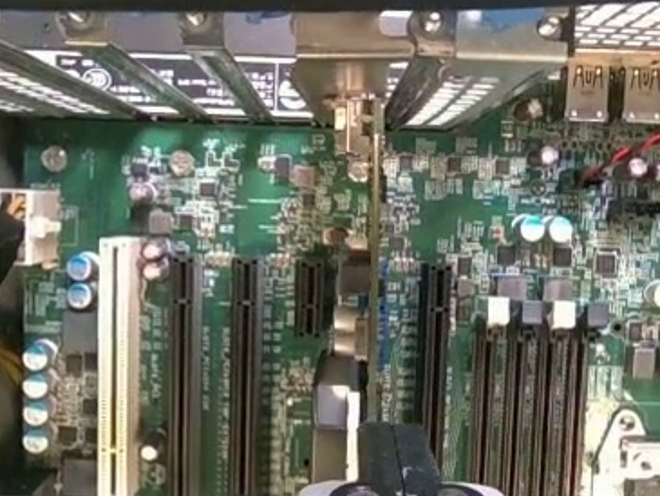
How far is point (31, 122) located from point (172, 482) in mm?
128

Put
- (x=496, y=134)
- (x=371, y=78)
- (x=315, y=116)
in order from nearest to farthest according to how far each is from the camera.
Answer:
(x=371, y=78), (x=315, y=116), (x=496, y=134)

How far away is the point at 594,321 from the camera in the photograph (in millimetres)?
219

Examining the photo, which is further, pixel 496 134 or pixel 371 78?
pixel 496 134

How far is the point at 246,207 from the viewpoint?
0.238m

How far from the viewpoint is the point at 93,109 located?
0.213 meters

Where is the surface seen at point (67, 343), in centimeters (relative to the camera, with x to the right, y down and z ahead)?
(-8.7, 3.2, 23.6)

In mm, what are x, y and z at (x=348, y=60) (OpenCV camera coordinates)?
(3, -34, 130)

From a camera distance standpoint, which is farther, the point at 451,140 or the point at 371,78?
the point at 451,140

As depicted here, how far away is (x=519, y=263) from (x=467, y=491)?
13.2 centimetres

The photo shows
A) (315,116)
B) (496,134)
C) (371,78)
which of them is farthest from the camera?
(496,134)

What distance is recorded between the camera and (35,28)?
12.7 cm

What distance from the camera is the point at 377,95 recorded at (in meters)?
0.167

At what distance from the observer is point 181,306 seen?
0.757ft

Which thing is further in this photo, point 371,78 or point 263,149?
point 263,149

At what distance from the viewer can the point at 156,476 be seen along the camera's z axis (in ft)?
0.784

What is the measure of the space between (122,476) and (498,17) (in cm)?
18.2

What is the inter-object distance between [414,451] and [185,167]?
0.135 metres

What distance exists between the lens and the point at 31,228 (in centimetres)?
21.6

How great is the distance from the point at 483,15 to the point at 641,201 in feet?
0.429

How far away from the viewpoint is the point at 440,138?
0.776 feet

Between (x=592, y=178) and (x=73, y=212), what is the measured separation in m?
0.167

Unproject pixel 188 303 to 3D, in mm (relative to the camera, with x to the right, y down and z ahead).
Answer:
(-46, 18, 231)
